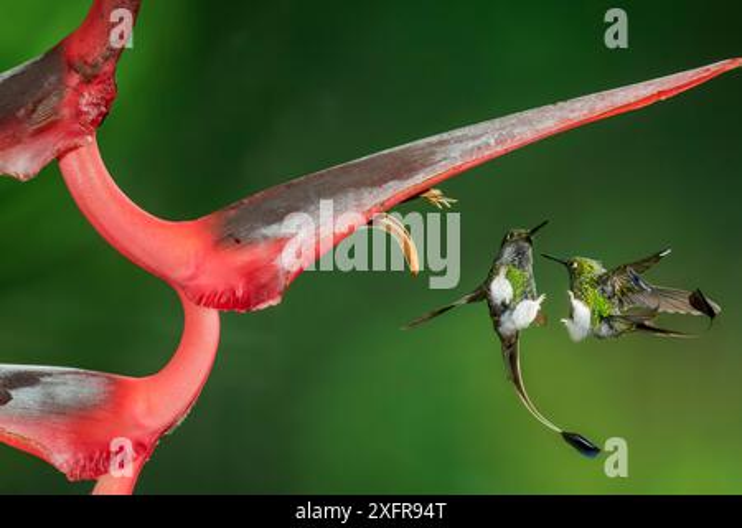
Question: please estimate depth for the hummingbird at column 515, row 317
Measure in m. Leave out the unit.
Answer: 0.704

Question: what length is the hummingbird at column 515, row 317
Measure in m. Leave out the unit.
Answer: 0.108

